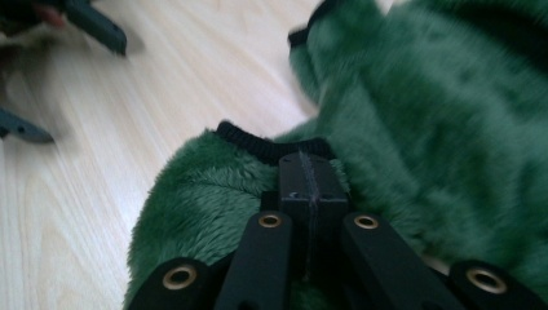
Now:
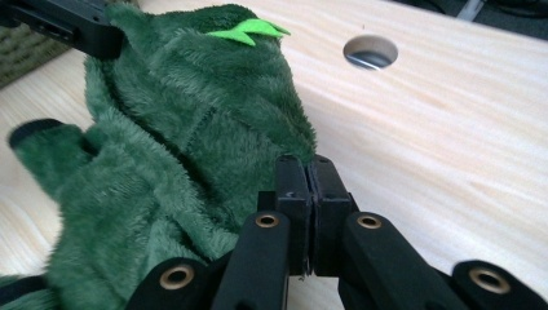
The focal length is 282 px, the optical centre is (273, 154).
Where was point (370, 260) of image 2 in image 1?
on the gripper
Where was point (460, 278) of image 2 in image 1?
on the gripper
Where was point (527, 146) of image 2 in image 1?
out of view
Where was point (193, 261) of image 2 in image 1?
on the gripper
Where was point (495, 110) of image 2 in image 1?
out of view
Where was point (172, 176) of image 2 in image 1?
moved
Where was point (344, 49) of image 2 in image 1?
out of view
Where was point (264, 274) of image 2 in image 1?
on the gripper
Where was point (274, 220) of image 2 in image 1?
on the gripper
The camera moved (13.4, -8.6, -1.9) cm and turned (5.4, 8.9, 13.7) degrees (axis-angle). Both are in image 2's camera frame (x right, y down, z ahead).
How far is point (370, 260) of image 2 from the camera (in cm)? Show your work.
Match in image 1: it moves with the camera, so can't triangulate
Depth by eye ≈ 5.7 cm
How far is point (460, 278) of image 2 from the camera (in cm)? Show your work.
Match in image 1: it moves with the camera, so can't triangulate
Depth by eye ≈ 5.5 cm
